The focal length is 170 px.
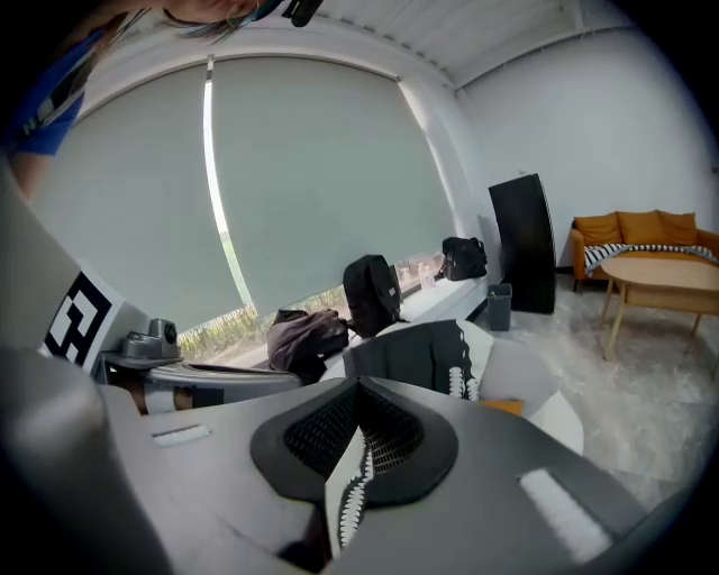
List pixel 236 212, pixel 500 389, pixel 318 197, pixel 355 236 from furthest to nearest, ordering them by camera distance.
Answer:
1. pixel 355 236
2. pixel 318 197
3. pixel 236 212
4. pixel 500 389

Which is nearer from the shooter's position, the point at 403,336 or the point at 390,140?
the point at 403,336

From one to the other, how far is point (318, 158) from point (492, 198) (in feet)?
4.166

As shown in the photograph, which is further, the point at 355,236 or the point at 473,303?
the point at 473,303

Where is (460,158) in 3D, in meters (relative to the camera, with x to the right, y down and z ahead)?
(0.885, -1.174, 1.155)

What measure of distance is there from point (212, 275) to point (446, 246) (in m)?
1.547

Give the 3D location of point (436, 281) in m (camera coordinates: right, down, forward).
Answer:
(0.651, -0.087, 1.379)

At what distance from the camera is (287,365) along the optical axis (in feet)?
1.952

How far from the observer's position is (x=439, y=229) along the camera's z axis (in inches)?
51.34

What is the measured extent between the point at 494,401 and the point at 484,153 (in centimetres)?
251.4

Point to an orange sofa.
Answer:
[640, 229]

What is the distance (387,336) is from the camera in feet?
2.004

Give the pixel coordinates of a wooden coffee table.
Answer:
(664,273)

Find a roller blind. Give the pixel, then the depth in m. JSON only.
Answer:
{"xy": [316, 179], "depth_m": 0.797}

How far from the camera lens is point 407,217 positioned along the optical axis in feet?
3.654

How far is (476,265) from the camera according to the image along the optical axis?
1181 millimetres

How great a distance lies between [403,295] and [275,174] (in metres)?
1.098

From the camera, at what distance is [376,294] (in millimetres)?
769

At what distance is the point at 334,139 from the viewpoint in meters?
0.823

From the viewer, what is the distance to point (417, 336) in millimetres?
610
